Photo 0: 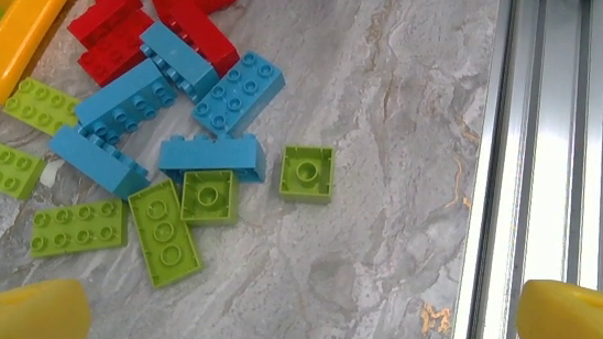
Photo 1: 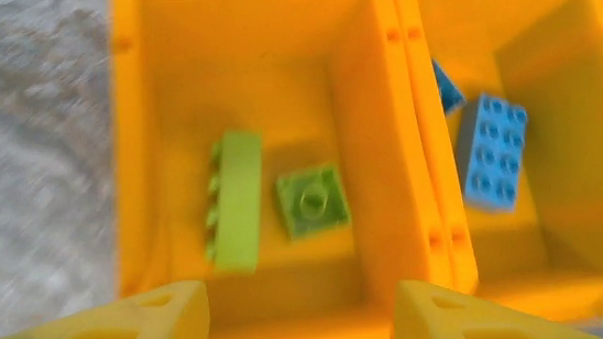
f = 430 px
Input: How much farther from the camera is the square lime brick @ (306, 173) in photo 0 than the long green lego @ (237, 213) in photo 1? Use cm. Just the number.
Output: 7.9
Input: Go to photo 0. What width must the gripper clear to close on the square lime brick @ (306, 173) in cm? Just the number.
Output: 3.3
